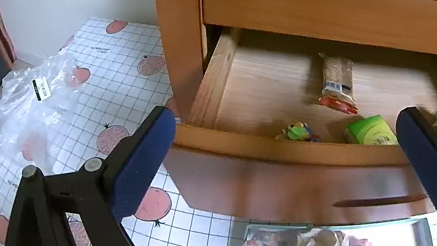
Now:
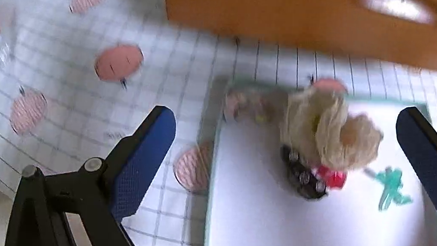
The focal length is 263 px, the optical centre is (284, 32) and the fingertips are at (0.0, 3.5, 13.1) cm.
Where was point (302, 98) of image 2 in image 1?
[309, 237]
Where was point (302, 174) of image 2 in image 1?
out of view
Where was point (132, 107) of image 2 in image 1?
[166, 243]
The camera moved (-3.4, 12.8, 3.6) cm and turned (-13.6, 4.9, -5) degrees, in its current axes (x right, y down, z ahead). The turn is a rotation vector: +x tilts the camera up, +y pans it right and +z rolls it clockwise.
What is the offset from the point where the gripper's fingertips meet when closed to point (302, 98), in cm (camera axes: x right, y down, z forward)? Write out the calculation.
In image 1: (309, 237)
Lens distortion: too large to triangulate
Estimated depth ≈ 28.7 cm
Right of the camera = (x - centre x) * depth / focal length = (302 - 284) * 28.7 / 263 = 2.0 cm
Down from the camera = (y - centre y) * depth / focal length = (98 - 32) * 28.7 / 263 = 7.2 cm
From the fingertips = (right, down, depth) - fingertips = (2.0, 7.2, 28.7) - (0.0, 3.5, 13.1) = (2.0, 3.7, 15.6) cm
If I closed now, would that point be between the fingertips? no
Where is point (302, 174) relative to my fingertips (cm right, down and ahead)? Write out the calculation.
In image 1: out of view, so can't triangulate
Estimated depth ≈ 24.2 cm
Right of the camera ≈ 1.9 cm
Down from the camera ≈ 14.6 cm
From the fingertips = (right, down, depth) - fingertips = (1.9, 14.6, 24.2) - (0.0, 3.5, 13.1) = (1.9, 11.1, 11.1) cm
If I closed now, would that point be between the fingertips? no
